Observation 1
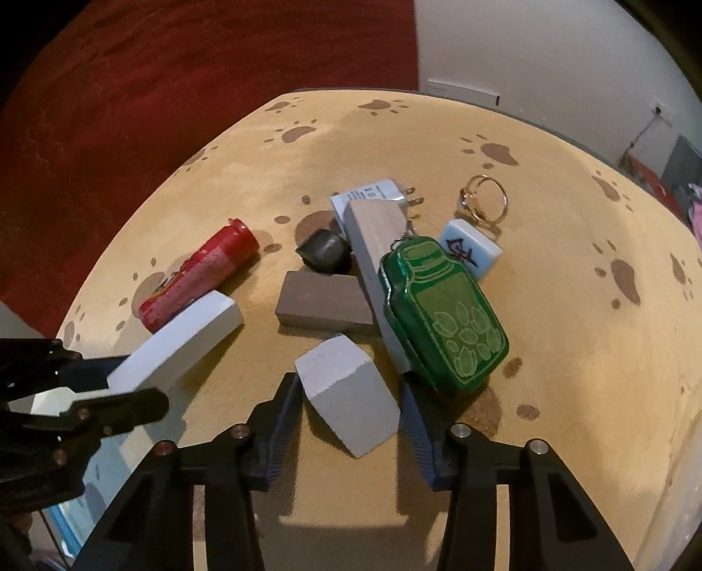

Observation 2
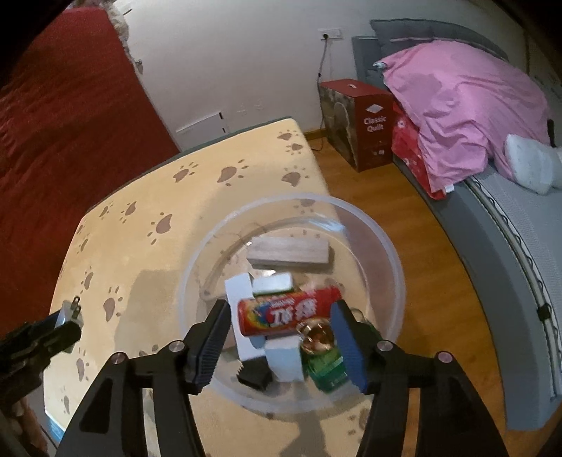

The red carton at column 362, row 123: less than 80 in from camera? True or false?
true
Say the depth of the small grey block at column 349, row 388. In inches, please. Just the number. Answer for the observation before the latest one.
4.0
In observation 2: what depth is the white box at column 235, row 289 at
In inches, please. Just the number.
8.7
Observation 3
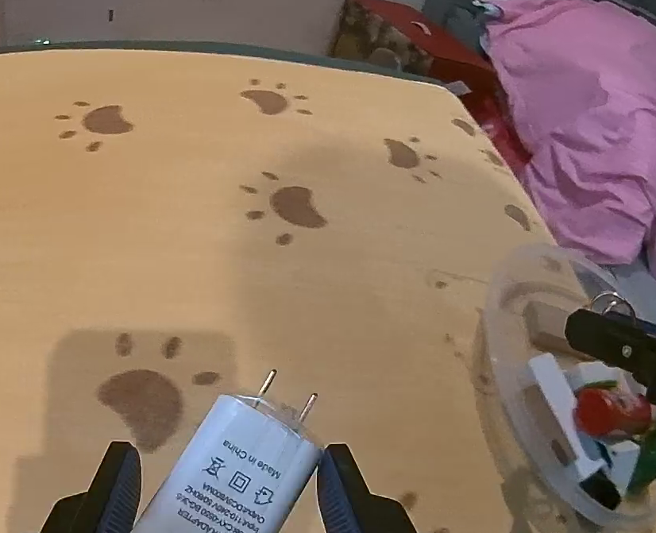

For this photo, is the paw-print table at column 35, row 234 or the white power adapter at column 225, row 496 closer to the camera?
white power adapter
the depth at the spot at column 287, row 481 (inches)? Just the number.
4.1
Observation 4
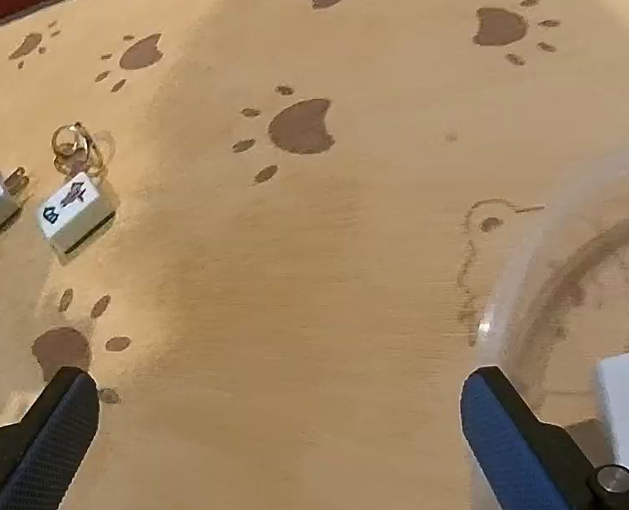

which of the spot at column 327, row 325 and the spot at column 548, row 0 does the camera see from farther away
spot at column 548, row 0
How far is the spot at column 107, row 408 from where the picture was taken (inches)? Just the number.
8.7
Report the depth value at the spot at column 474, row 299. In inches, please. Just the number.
8.4
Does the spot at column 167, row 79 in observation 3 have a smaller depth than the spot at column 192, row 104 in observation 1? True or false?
false
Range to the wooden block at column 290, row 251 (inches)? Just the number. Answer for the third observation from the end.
9.2
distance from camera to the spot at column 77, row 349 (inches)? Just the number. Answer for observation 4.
9.5
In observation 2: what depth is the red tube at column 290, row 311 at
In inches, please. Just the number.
6.8
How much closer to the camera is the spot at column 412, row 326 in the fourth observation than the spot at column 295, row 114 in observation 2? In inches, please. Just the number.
48.8
